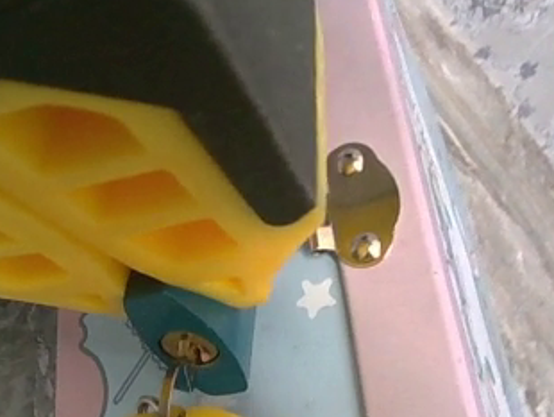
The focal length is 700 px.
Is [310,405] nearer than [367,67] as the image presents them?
Yes

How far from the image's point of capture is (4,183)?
5.8 cm

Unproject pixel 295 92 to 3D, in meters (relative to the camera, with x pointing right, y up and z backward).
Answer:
(0.002, 0.011, -0.064)

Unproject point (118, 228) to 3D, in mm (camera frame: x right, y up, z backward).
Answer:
(-16, -2, -68)

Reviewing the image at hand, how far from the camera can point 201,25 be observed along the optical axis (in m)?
0.04

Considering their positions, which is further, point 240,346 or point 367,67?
point 367,67

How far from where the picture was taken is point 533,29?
1.722 feet

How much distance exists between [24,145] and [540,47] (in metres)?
0.53

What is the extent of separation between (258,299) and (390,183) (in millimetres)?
36

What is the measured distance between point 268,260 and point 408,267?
40 millimetres

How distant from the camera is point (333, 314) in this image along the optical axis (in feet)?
0.38

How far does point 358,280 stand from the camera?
0.376ft

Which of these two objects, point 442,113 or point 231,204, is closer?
point 231,204

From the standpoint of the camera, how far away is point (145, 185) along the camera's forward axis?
64mm

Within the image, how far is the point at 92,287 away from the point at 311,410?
0.137ft

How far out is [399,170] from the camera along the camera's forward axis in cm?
12.1

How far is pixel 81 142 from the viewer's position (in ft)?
0.18
